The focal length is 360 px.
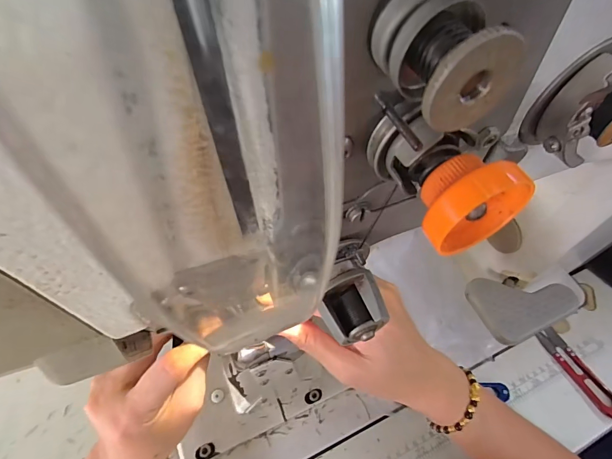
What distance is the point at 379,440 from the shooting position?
356 mm

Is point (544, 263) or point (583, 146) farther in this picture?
point (544, 263)

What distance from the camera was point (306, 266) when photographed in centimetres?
11.6

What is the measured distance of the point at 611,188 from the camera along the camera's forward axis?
0.242 m

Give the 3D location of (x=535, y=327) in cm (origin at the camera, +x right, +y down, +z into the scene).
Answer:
(22.8, 9.8, 33.7)

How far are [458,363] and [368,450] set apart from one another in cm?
14.0

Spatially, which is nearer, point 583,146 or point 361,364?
point 583,146

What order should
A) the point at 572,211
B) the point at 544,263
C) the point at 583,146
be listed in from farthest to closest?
the point at 544,263
the point at 572,211
the point at 583,146

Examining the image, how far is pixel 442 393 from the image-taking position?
0.244m

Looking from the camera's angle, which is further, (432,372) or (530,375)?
(530,375)

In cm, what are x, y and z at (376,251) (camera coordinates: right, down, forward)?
(9.1, 2.8, 44.5)

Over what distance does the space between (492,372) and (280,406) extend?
9.33 inches

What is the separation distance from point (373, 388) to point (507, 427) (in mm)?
121

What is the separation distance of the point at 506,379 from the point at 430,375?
0.207 meters

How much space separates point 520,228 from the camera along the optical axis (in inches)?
12.22

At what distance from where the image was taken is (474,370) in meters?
0.394

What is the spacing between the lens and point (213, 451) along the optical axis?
13.88 inches

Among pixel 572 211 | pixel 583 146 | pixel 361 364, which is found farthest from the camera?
pixel 572 211

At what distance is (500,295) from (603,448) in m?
0.462

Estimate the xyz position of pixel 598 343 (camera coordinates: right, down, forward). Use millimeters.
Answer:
(345, 134, 391)

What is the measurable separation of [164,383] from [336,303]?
13.4 centimetres

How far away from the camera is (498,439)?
0.262 meters

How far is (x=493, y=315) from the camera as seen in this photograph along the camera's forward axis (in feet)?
1.110
